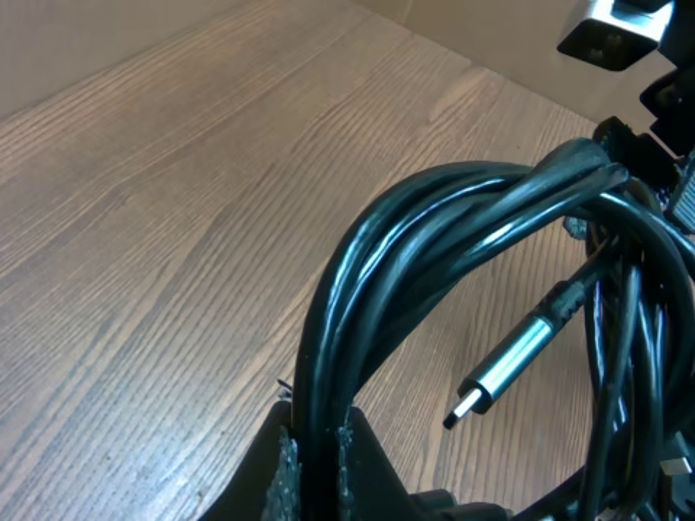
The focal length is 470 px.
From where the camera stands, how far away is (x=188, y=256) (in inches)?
17.68

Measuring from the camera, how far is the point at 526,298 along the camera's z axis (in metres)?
0.542

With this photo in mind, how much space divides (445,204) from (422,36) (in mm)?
900

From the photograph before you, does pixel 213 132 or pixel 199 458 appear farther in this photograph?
pixel 213 132

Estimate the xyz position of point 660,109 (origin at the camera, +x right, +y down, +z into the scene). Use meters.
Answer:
(0.184, -0.089, 0.283)

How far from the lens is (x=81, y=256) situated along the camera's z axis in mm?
417

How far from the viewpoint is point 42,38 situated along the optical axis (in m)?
0.484

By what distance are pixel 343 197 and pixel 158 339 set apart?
0.269 m

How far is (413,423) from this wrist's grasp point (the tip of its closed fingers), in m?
0.340

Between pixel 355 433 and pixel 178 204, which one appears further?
pixel 178 204

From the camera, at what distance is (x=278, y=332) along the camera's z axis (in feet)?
1.401

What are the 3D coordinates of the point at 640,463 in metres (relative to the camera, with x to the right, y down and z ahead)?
(0.068, 0.047, 0.111)

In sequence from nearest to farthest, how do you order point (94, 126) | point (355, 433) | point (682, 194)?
point (355, 433) < point (682, 194) < point (94, 126)

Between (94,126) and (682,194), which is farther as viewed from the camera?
(94,126)

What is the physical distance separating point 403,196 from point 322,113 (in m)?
0.592

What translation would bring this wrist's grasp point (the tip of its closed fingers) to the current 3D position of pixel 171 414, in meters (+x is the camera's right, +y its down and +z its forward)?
(-0.131, 0.086, 0.263)

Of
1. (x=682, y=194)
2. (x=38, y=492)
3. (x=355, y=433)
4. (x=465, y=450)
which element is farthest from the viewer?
(x=465, y=450)

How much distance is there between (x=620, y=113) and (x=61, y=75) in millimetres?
863

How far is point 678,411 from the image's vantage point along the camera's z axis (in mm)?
115

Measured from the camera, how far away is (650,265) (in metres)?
0.107

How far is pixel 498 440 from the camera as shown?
424 mm

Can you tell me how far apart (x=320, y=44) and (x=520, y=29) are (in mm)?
347

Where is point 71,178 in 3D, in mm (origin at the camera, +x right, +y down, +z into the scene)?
(-282, -84, 466)

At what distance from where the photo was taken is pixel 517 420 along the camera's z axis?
44.2cm

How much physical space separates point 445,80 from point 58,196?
0.622m

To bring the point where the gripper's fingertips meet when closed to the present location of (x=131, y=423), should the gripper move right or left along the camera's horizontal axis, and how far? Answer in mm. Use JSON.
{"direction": "left", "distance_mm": 158}

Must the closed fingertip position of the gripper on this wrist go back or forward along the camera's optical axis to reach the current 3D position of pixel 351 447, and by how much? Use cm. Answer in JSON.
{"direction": "back", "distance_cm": 2.2}
